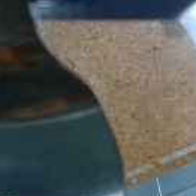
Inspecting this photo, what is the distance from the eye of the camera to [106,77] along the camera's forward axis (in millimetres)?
257

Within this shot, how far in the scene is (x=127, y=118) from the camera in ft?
0.847

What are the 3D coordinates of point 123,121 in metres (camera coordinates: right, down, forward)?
(0.014, 0.013, 0.258)

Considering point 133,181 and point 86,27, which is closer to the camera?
point 133,181

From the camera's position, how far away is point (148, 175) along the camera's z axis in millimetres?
197

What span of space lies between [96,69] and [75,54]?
0.047ft

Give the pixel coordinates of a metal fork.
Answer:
(0, 160)

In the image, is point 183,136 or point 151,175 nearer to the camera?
point 151,175

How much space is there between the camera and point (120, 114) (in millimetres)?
258

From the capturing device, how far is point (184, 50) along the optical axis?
0.845 ft

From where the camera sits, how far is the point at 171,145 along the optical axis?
0.852ft

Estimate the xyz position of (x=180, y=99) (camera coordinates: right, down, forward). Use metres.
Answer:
(0.046, 0.001, 0.259)

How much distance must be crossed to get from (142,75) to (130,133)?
3.3 centimetres

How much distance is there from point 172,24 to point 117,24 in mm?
30

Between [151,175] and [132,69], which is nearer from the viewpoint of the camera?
[151,175]

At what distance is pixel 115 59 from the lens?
0.841 feet

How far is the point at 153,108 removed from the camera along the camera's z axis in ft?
0.848

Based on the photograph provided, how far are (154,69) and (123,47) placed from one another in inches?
0.84
